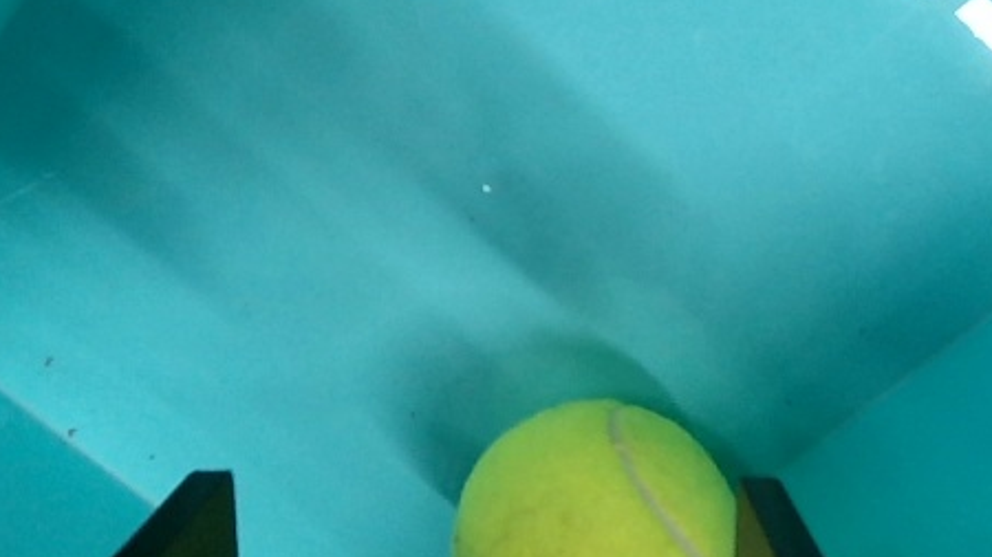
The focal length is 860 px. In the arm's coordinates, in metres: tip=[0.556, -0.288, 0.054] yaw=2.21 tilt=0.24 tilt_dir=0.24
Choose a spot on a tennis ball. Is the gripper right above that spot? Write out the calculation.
Tennis ball: pixel (596, 553)
Where the gripper would land: (523, 357)
Gap right in the picture ≈ 0.020 m
Gap up in the picture ≈ -0.019 m
Picture right, in the arm's axes = (cos(yaw), sin(yaw)) = (cos(2.21), sin(2.21)) = (-0.597, 0.803)
Picture up, in the arm's axes = (-sin(yaw), cos(yaw)) = (-0.803, -0.597)
Move = gap right × picture right + gap up × picture up = 0.020 × (-0.597, 0.803) + (-0.019) × (-0.803, -0.597) = (0.003, 0.027) m
Goal = tip + move = (0.556, -0.288) + (0.003, 0.027) = (0.559, -0.261) m
Distance to move = √(0.003² + 0.027²) = 0.027 m
Lined up (within 0.02 m)? 0.027 ≥ 0.02, so no
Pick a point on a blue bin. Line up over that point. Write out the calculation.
Blue bin: pixel (501, 29)
Where the gripper would land: (523, 357)
Gap right in the picture ≈ -0.003 m
Gap up in the picture ≈ 0.081 m
Picture right, in the arm's axes = (cos(yaw), sin(yaw)) = (cos(2.21), sin(2.21)) = (-0.597, 0.803)
Picture up, in the arm's axes = (-sin(yaw), cos(yaw)) = (-0.803, -0.597)
Move = gap right × picture right + gap up × picture up = -0.003 × (-0.597, 0.803) + 0.081 × (-0.803, -0.597) = (-0.063, -0.051) m
Goal = tip + move = (0.556, -0.288) + (-0.063, -0.051) = (0.493, -0.339) m
Distance to move = √((-0.063)² + (-0.051)²) = 0.081 m
Lined up before moving (within 0.02 m)? 0.081 ≥ 0.02, so no
